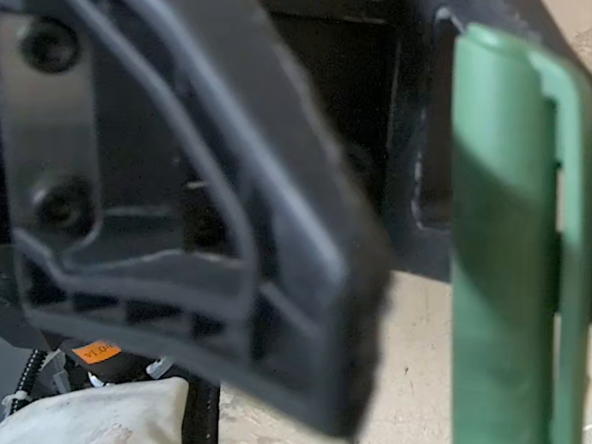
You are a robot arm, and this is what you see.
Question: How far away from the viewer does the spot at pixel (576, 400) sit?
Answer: 79 mm

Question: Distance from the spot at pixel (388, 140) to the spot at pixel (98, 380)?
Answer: 363 mm

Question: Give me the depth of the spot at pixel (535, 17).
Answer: 83 mm

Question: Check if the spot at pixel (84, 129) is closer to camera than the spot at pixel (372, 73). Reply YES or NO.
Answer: YES

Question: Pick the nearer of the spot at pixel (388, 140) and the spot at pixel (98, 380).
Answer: The spot at pixel (388, 140)

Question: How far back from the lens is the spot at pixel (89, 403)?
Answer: 412 mm

